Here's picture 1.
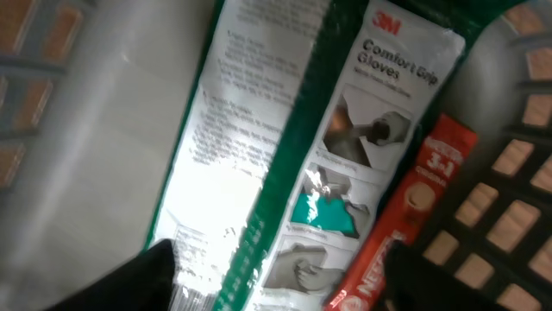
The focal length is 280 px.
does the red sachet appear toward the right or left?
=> right
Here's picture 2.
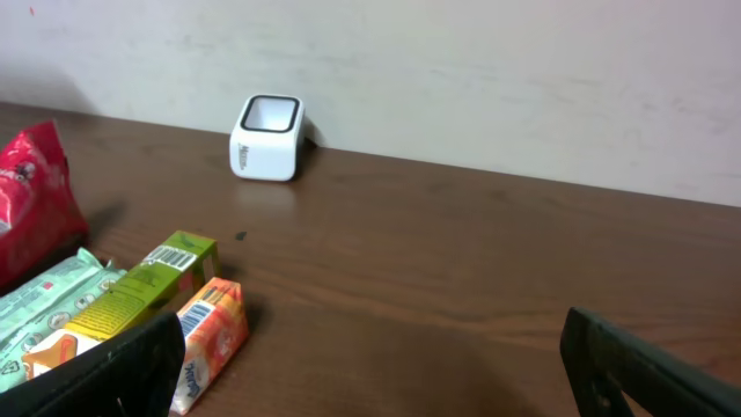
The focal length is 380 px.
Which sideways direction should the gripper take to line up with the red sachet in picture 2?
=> left
